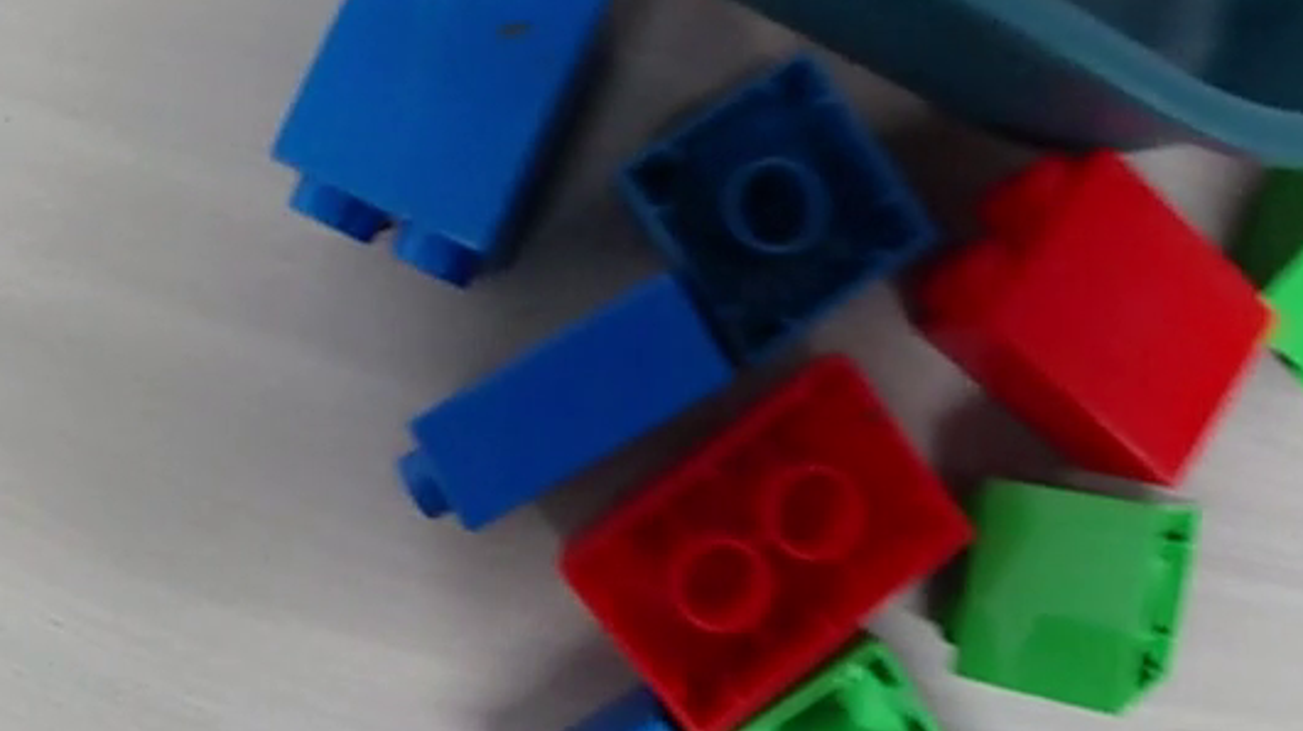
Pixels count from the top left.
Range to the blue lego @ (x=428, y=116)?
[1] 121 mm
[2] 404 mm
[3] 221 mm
1
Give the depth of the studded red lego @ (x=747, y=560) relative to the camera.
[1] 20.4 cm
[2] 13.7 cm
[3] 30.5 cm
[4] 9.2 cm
2
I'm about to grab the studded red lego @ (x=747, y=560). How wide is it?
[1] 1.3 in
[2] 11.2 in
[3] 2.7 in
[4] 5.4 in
1
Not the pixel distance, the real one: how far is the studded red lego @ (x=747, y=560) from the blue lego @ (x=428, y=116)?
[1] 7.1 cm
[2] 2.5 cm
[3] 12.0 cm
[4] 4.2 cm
1
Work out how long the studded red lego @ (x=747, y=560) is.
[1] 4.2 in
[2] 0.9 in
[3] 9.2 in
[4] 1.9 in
4
